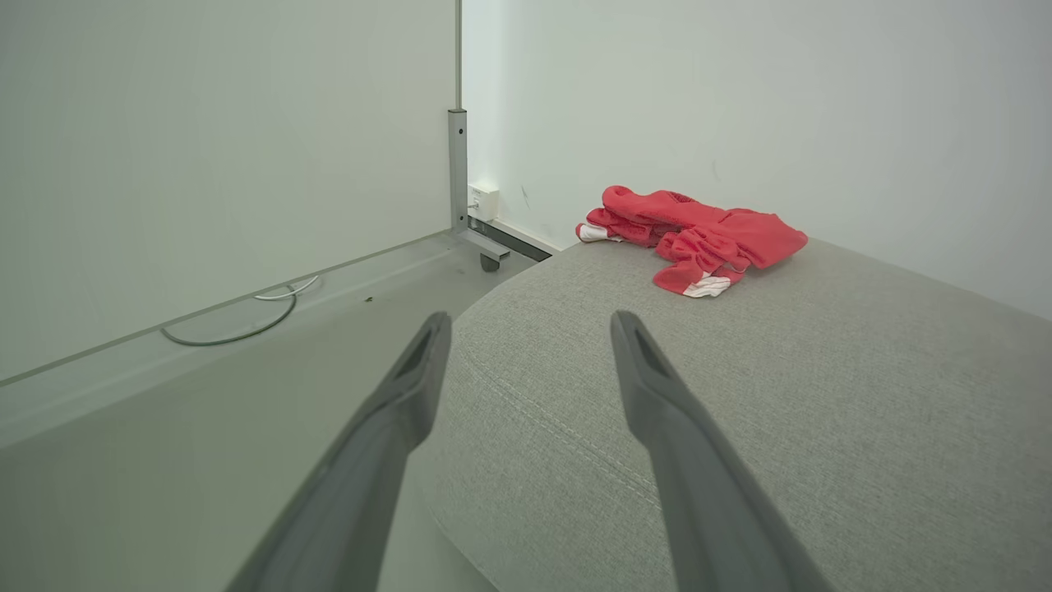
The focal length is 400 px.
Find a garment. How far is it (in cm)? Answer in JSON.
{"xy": [713, 241], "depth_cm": 37.9}
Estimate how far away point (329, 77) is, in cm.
68.8
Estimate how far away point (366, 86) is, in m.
0.740
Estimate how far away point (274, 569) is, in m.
0.051
